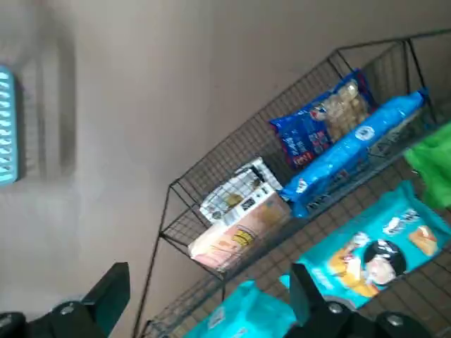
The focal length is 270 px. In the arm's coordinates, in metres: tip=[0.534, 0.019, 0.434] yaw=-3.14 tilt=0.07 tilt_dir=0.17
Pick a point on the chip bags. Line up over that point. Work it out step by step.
Chip bags: at (373, 257)
Going straight down, the gripper lands at: (236, 171)
Error right in the image ≈ 0.112 m
Error up in the image ≈ -0.014 m
Image right, in the arm's axes = (cos(yaw), sin(yaw)) = (cos(-3.14), sin(-3.14)) = (-1.000, -0.002)
Image up, in the arm's axes = (-sin(yaw), cos(yaw)) = (0.002, -1.000)
Move = error right · image right + error up · image up = 0.112 · (-1.000, -0.002) + (-0.014) · (0.002, -1.000) = (-0.112, 0.014) m
New position = tip + move = (0.534, 0.019) + (-0.112, 0.014) = (0.422, 0.033) m
Distance to move = √((-0.112)² + 0.014²) = 0.113 m
Lined up already (within 0.02 m)? 0.113 ≥ 0.02, so no
